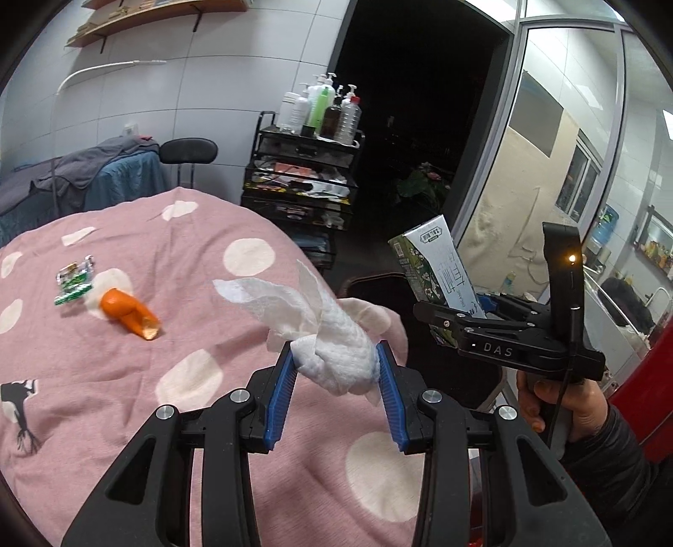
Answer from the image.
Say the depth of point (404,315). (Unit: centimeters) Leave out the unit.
52.7
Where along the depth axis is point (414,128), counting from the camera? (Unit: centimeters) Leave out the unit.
253.7
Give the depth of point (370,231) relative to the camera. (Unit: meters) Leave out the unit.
2.487
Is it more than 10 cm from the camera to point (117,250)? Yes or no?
yes
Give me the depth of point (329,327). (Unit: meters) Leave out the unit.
0.115
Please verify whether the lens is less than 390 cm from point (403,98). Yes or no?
yes
